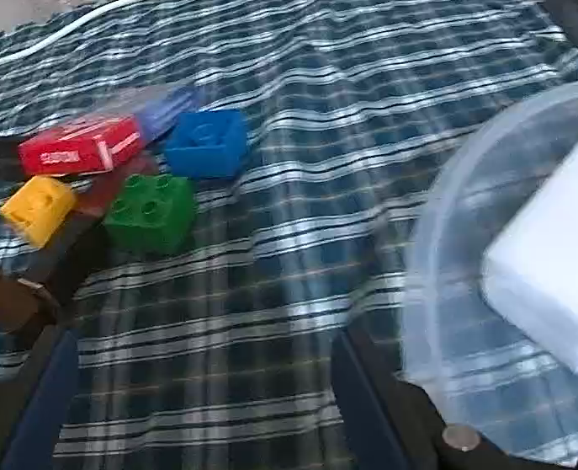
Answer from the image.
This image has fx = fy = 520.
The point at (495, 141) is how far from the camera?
about 7.4 in

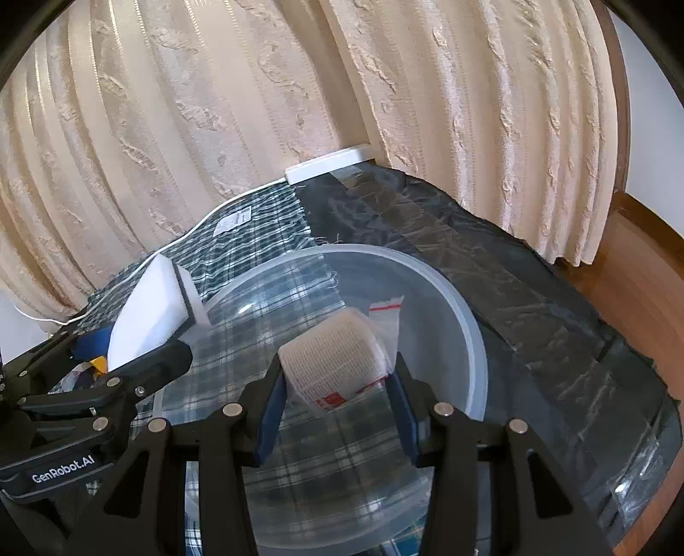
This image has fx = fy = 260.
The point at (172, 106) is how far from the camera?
about 12.7 in

